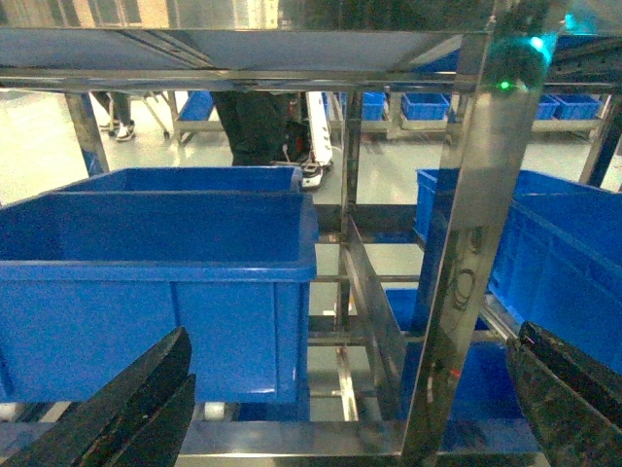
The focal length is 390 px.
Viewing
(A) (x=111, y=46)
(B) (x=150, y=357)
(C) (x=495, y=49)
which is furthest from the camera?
(A) (x=111, y=46)

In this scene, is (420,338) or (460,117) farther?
(420,338)

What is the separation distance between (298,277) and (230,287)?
2.69 inches

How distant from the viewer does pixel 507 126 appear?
22.4 centimetres

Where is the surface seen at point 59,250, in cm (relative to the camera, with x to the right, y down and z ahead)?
(-45.9, 1.3, 68.9)

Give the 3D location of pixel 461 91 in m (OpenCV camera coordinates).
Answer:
(0.083, -0.090, 0.232)

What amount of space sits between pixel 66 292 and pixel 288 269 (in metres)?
0.220

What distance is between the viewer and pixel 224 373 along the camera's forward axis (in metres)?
0.425

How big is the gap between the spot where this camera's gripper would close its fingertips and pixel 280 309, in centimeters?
30.1

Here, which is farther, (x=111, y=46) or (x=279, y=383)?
(x=279, y=383)

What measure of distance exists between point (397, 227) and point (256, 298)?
0.775 m

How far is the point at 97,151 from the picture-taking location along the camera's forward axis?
97.0 cm

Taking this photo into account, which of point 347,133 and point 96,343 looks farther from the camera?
point 347,133

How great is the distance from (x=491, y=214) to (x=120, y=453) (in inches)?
9.42

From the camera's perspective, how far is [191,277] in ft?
1.192

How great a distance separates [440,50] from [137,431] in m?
0.315

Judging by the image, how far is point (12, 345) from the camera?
408 mm

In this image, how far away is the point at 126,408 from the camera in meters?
0.071

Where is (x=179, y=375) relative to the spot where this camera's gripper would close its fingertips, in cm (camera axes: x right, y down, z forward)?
(-4.2, 0.8, -0.9)

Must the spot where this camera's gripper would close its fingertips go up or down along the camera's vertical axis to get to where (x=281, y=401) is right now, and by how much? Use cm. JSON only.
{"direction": "down", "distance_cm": 15.4}

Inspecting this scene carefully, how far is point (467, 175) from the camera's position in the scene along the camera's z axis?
23.9 centimetres

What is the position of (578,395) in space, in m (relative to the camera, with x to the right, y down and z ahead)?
(0.052, 0.031, 0.079)

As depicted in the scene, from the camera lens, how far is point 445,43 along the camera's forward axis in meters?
0.265

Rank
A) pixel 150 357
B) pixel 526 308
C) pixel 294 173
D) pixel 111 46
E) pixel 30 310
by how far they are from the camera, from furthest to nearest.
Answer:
pixel 294 173, pixel 526 308, pixel 30 310, pixel 111 46, pixel 150 357

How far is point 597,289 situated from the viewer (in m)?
0.419

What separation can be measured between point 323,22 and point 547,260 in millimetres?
445

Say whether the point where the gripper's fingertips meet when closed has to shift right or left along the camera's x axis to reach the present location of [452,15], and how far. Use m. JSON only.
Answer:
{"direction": "right", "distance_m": 0.056}
